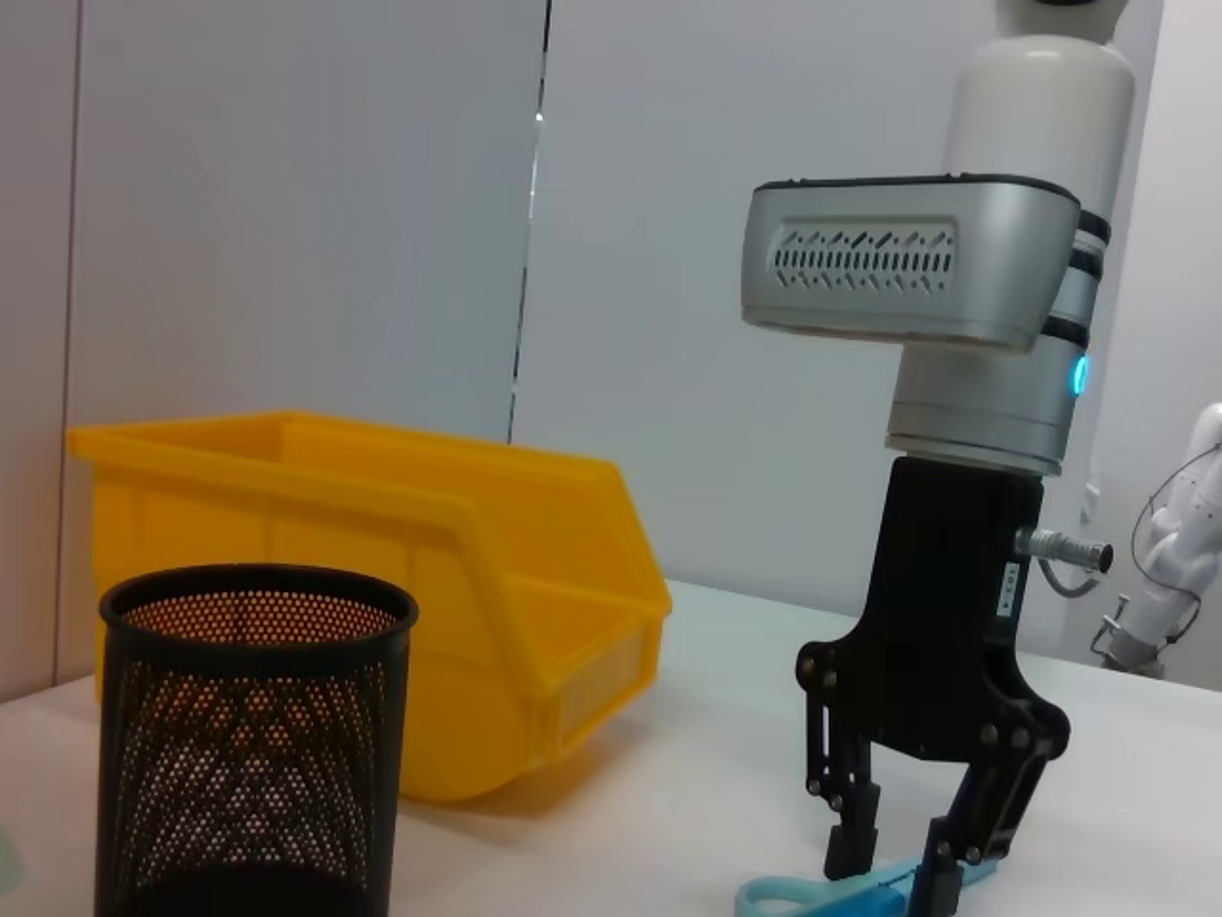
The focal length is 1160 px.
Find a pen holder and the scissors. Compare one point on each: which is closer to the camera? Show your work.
Pen holder: at (256, 688), depth ≈ 28.3 cm
Scissors: at (774, 889), depth ≈ 40.0 cm
Depths: 28.3 < 40.0
Answer: pen holder
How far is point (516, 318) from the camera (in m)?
0.86
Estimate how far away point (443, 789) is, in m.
0.43
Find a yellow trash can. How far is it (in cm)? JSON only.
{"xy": [520, 549], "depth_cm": 53.9}
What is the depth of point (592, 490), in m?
0.52
